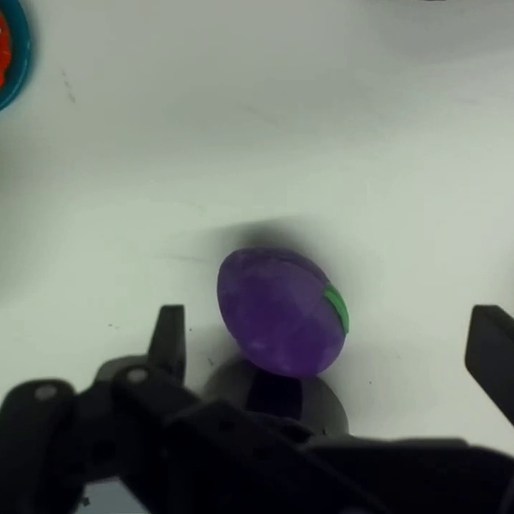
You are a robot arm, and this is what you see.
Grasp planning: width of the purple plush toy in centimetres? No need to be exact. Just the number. 7
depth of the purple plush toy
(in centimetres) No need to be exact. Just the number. 30
